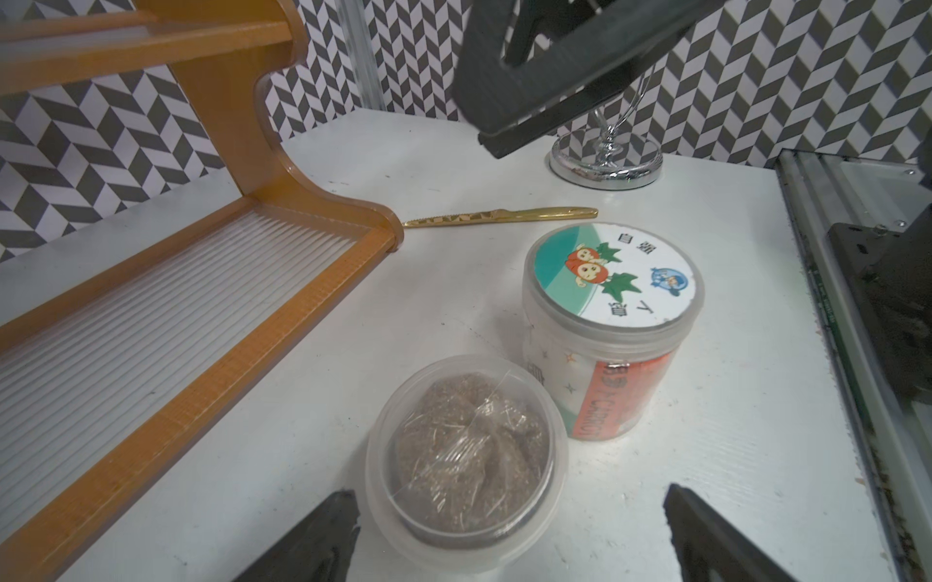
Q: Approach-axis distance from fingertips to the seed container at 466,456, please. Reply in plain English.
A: The axial distance from the jaws to the seed container at 466,456 is 2.3 cm.
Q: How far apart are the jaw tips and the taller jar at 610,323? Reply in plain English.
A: Distance from the claw tips to the taller jar at 610,323 is estimated at 8.0 cm.
